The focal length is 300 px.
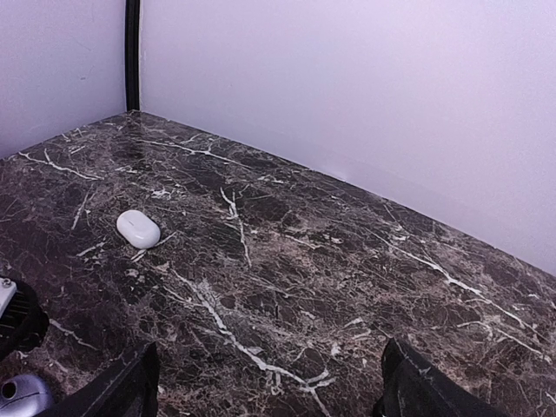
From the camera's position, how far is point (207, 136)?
0.627 metres

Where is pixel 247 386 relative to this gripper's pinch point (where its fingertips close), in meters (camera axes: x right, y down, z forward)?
(-0.019, 0.094, 0.122)

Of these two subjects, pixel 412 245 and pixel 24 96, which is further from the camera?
pixel 24 96

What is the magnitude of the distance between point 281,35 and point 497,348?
0.600 meters

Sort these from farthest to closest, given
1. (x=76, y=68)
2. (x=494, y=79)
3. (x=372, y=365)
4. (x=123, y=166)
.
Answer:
(x=76, y=68) > (x=123, y=166) > (x=494, y=79) > (x=372, y=365)

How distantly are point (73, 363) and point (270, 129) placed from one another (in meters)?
0.530

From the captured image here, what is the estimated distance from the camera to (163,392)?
19.8cm

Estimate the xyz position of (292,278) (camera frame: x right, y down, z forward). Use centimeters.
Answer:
(2.5, 7.7, 32.4)

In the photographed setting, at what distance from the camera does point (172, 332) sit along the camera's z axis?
24.8 cm

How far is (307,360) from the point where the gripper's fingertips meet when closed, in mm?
173

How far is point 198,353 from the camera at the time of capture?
0.235 meters

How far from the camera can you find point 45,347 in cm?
20.1

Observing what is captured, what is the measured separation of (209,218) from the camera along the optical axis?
1.290 ft

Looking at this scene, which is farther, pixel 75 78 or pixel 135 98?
pixel 135 98

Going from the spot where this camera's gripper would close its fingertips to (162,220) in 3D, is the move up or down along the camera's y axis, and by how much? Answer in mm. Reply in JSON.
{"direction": "up", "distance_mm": 37}

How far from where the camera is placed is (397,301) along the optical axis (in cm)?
31.0

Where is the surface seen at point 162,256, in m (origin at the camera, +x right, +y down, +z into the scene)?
(-0.122, 0.054, 0.324)

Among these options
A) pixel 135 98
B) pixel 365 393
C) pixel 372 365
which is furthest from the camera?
pixel 135 98

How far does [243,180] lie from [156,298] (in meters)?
0.261

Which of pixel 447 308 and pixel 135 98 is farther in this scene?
pixel 135 98

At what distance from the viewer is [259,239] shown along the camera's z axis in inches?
14.66

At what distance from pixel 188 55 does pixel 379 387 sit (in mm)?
718

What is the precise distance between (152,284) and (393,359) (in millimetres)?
263

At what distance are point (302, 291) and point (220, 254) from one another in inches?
4.12

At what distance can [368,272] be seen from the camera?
345 millimetres

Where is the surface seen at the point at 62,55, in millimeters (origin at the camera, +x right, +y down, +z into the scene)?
(-500, -372, 533)

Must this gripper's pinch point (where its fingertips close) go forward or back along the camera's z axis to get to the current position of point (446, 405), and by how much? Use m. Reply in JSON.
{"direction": "back", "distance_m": 0.041}
